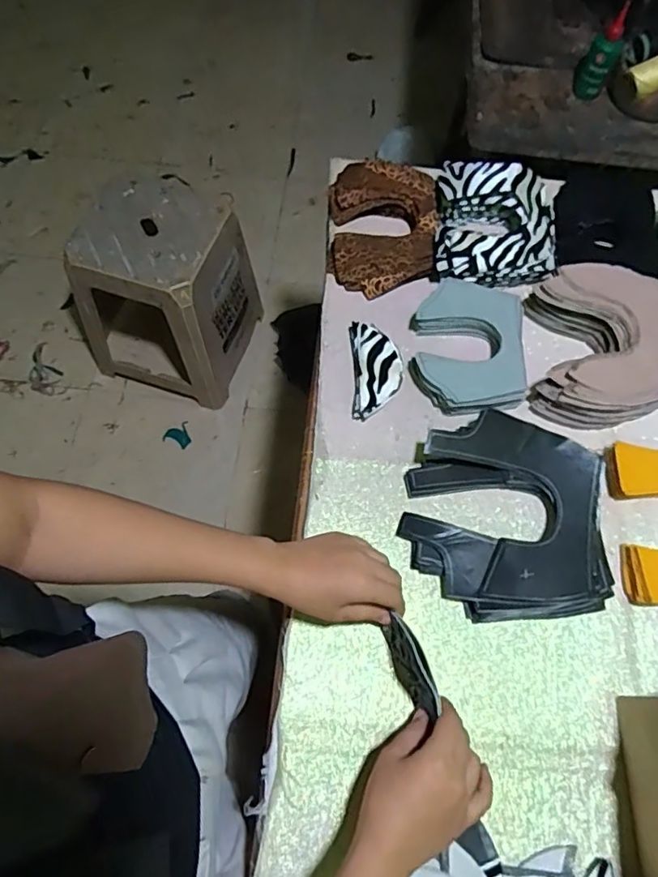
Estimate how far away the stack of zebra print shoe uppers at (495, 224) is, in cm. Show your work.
Endpoints: (493, 160), (493, 288)
True size ~ 15.6 cm
Apparent size = 288 - 160 = 128 px
Focal length ~ 560 px
Distance from the camera = focal length * true size / apparent size = 560 * 15.6 / 128 = 68.2 cm
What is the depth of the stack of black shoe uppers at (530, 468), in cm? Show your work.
Endpoints: (396, 531), (600, 531)
True size ~ 20.1 cm
Apparent size = 600 - 396 = 204 px
Distance from the camera = focal length * true size / apparent size = 560 * 20.1 / 204 = 55.2 cm
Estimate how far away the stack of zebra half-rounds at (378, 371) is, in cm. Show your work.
Endpoints: (358, 321), (362, 421)
True size ~ 11.1 cm
Apparent size = sqrt((362 - 358)**2 + (421 - 321)**2) = 100 px
Distance from the camera = focal length * true size / apparent size = 560 * 11.1 / 100 = 62.2 cm
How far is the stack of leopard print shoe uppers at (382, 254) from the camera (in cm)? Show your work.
Endpoints: (377, 159), (377, 298)
True size ~ 17.3 cm
Apparent size = 298 - 159 = 139 px
Distance from the camera = focal length * true size / apparent size = 560 * 17.3 / 139 = 69.7 cm
